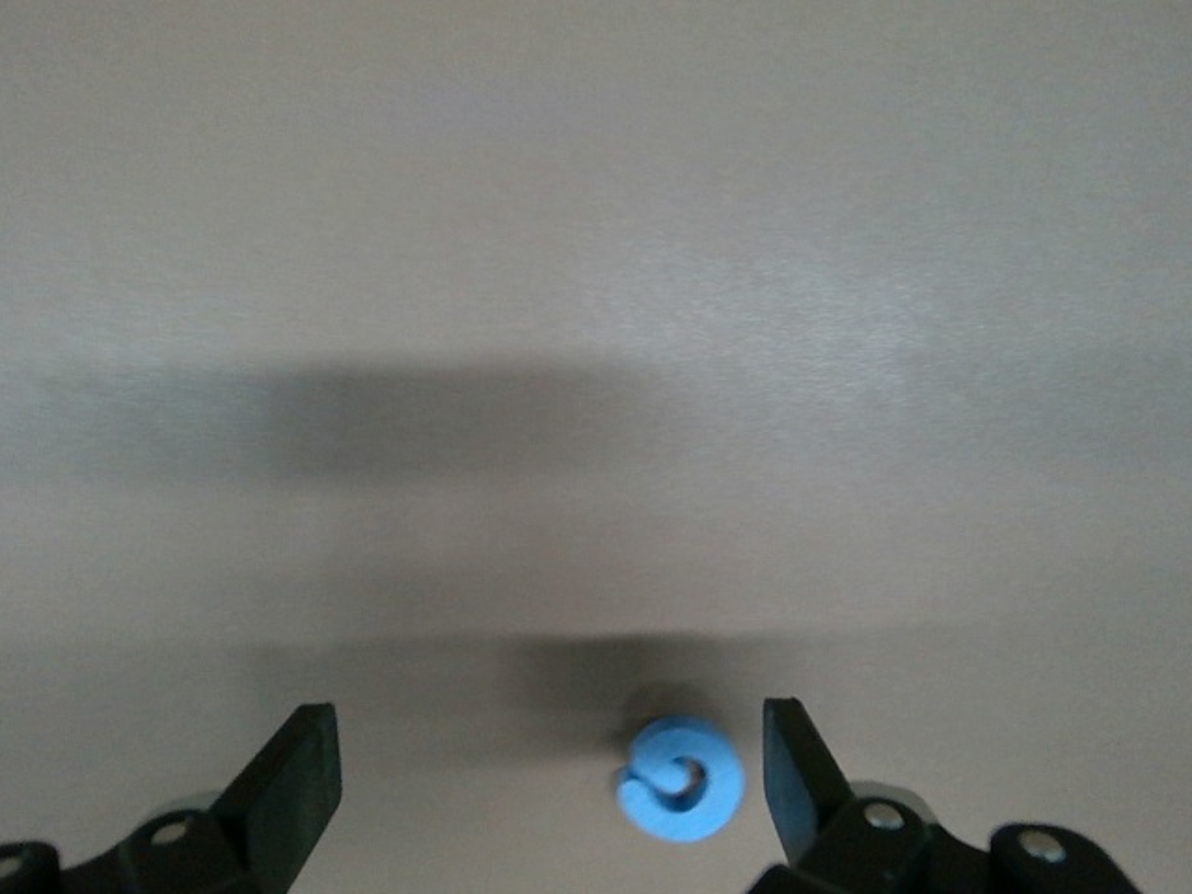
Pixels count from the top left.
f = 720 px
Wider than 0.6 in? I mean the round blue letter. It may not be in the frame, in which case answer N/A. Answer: yep
